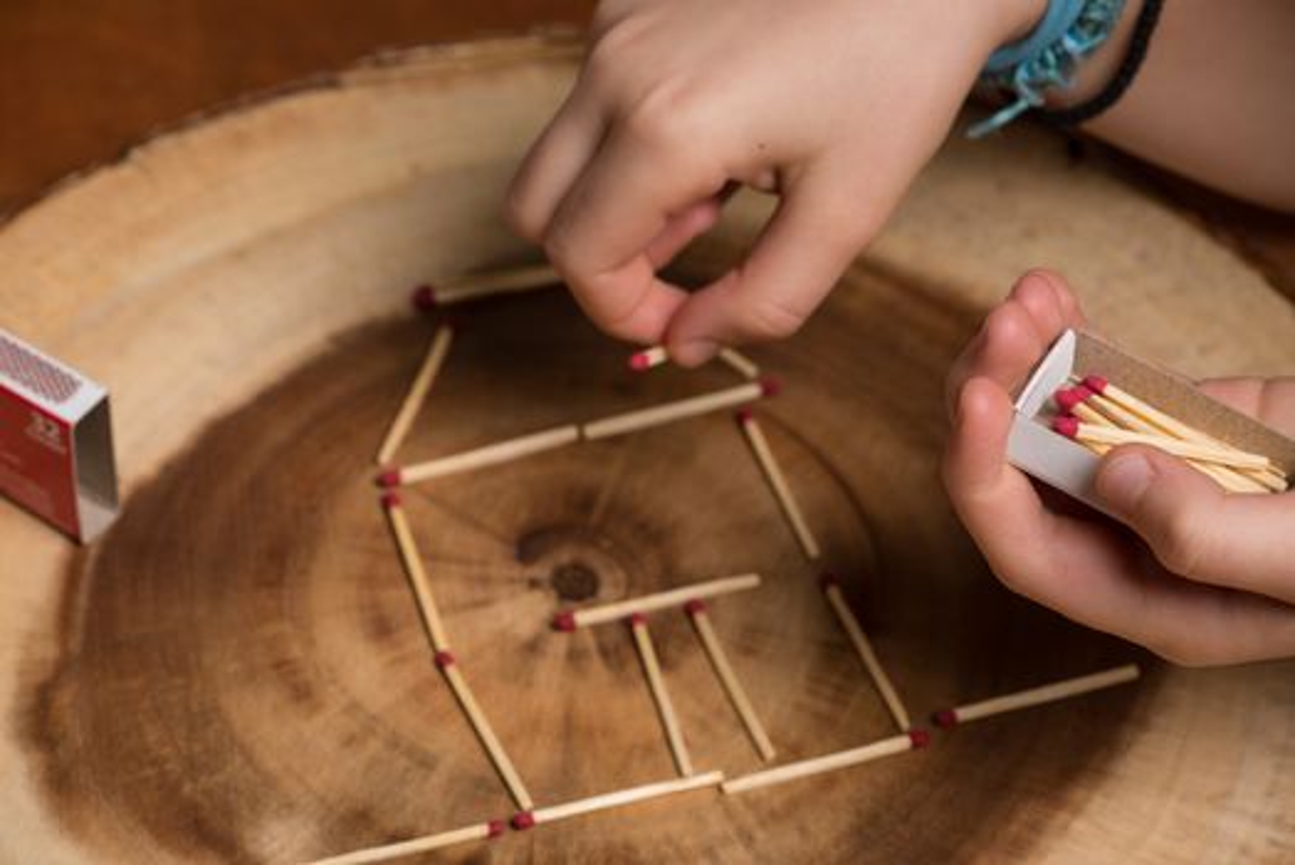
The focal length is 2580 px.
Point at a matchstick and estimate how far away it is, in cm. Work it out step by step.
Position in the image: (1160, 443)
Endpoints: (1054, 423), (1271, 463)
Apparent size = √((1271 - 1054)² + (463 - 423)²) = 221 px
Real size ≈ 4.1 cm
Distance from the camera = focal length · real size / apparent size = 2580 · 4.1 / 221 = 47.9 cm
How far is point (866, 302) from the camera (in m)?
0.586
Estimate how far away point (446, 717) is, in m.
0.506
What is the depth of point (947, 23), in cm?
52.5
